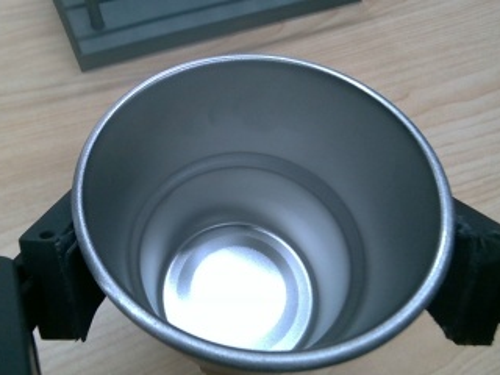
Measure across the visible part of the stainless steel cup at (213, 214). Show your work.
True span: about 7.0 cm
Endpoints: (74, 214), (452, 214)
Span in the image = 452 - 74 = 378 px
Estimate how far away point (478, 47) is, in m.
0.256
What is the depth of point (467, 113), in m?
0.226
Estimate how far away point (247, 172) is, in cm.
10.3
